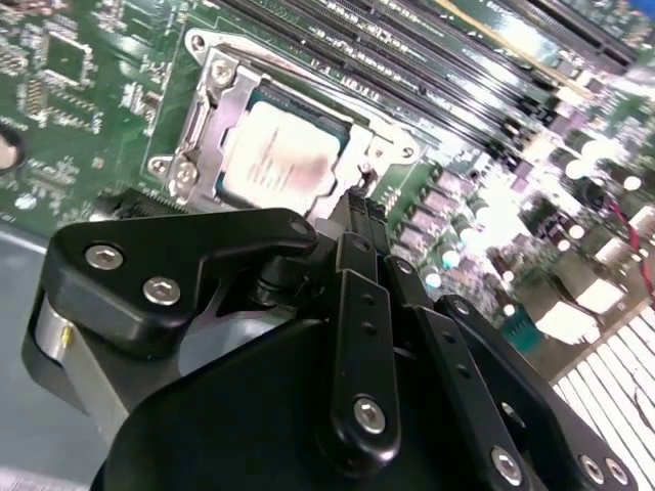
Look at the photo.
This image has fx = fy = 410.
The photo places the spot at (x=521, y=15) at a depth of 146 mm.
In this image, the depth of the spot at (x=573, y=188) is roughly 182 mm.
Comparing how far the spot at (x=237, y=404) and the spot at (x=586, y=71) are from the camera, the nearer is the spot at (x=237, y=404).
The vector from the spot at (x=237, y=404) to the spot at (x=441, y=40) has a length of 145 mm.
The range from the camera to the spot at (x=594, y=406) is 174 mm.
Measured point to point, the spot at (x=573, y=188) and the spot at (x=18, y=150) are 245 mm apart.
